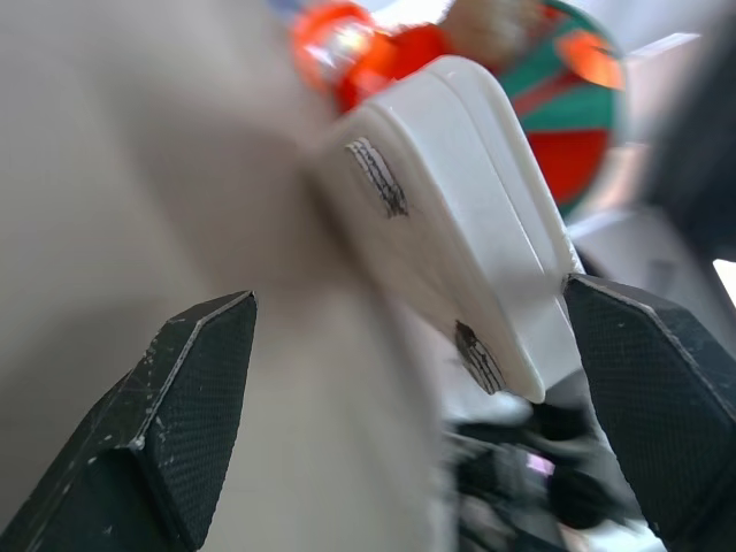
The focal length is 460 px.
Estimate the distance between the camera and the spot at (x=705, y=401). Reply in plain English. -> About 6.0 cm.
Find the real distance, not the image one, between the spot at (x=468, y=202) and the spot at (x=615, y=438). Reply in plain English. -> They're about 5.4 cm apart.
Determine whether the spot at (x=468, y=202) is positioned farther from the camera than the spot at (x=615, y=438). -> Yes
ok so the spot at (x=288, y=38) and the spot at (x=426, y=211), which one is further away from the camera in this shot
Reply in plain English. -> The spot at (x=288, y=38) lies farther out.
